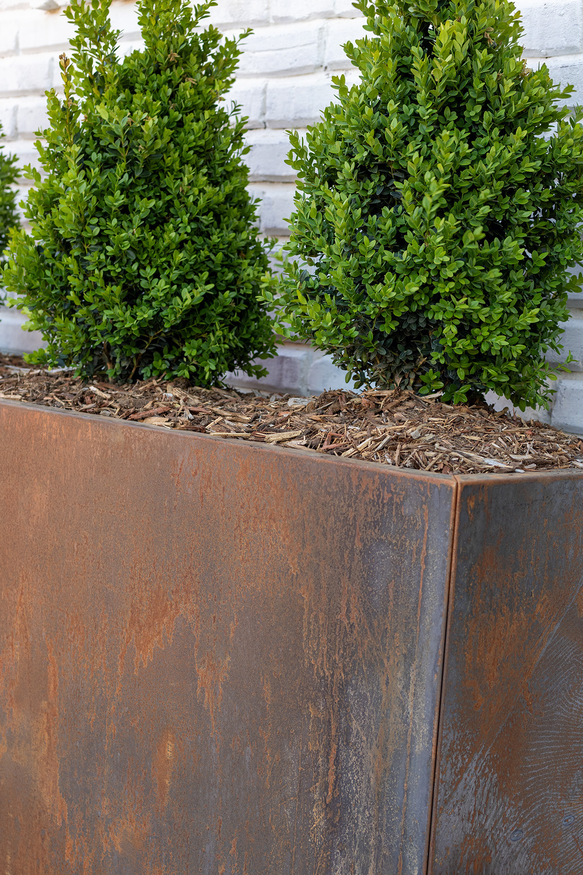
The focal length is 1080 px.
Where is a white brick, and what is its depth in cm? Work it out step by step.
Location: (283, 51)
Endpoints: (240, 61), (322, 40)
Span in pixels = √((322 - 240)² + (61 - 40)²) = 85 px
Physical span ≈ 15.0 cm
Depth = focal length · physical span / span in pixels = 1080 · 15.0 / 85 = 190.6 cm
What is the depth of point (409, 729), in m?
1.184
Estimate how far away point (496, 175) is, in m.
1.364
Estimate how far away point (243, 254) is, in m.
1.689
